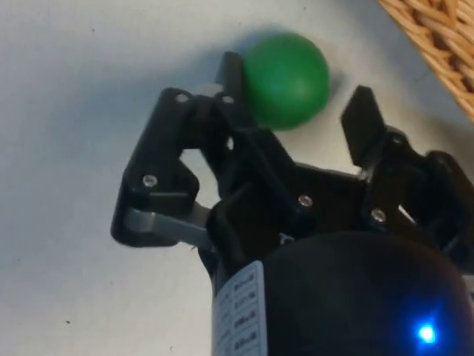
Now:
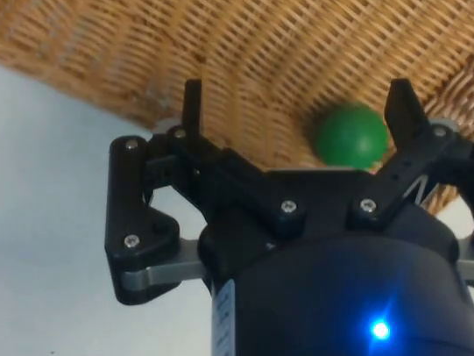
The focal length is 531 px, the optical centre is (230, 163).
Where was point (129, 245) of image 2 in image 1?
moved
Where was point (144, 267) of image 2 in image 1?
moved
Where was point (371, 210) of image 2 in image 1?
moved
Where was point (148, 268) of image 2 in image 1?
moved
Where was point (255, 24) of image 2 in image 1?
out of view
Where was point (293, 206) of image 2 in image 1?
moved
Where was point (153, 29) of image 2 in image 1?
out of view
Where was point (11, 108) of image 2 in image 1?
out of view
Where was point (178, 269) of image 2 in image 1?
moved
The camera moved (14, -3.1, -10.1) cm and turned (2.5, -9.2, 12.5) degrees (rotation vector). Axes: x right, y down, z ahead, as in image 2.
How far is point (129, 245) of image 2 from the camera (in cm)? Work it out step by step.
In image 1: it moved, so can't triangulate
Depth ≈ 13.9 cm
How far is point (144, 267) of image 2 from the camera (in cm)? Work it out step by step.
In image 1: it moved, so can't triangulate
Depth ≈ 14.2 cm
